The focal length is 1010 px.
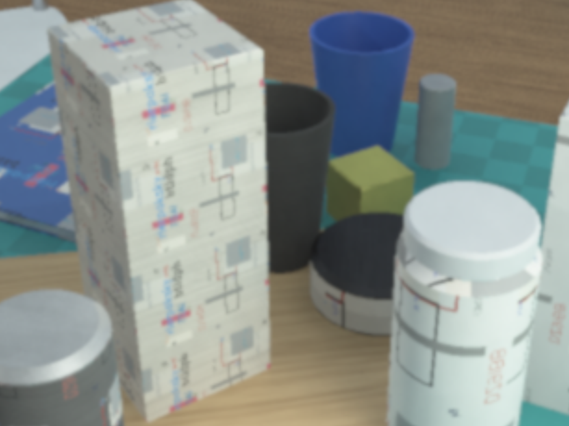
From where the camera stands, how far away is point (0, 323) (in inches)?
15.70

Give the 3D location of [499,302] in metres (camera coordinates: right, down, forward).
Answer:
(0.094, 0.039, 0.436)

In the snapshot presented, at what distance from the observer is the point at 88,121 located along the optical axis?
18.49 inches

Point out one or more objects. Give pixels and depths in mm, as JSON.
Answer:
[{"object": "cube", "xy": [367, 184], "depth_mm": 647}]

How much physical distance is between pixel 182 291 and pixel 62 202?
216mm

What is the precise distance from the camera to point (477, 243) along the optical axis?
43.2cm

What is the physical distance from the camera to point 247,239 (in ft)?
1.682

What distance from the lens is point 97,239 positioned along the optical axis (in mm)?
515

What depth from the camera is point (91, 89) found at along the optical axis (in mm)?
451

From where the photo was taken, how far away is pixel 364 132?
2.412 feet

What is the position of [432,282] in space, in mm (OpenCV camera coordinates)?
(65, 30, 440)

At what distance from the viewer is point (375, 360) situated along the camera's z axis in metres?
0.572
